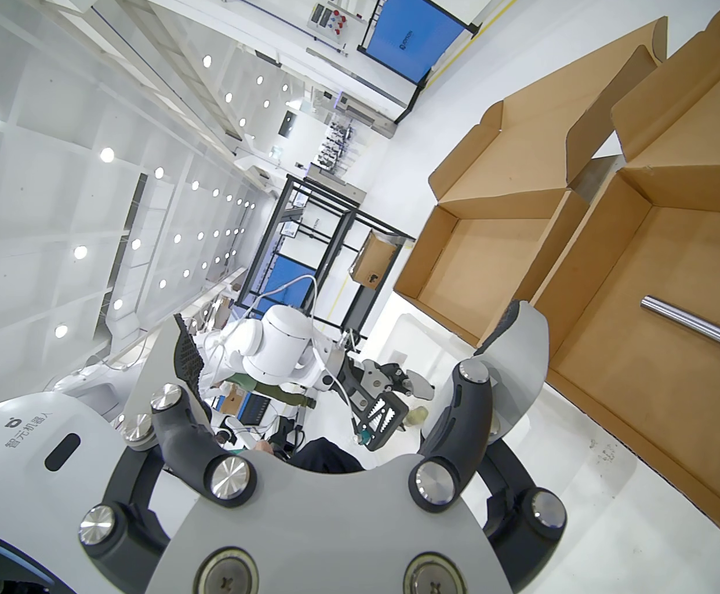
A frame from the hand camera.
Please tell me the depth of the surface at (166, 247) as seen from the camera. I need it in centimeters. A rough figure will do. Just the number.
465
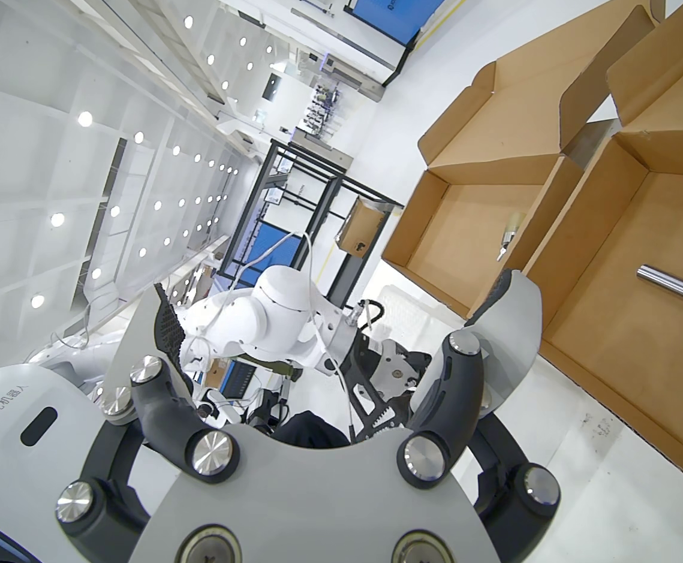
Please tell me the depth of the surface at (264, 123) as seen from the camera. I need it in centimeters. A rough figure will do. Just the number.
519
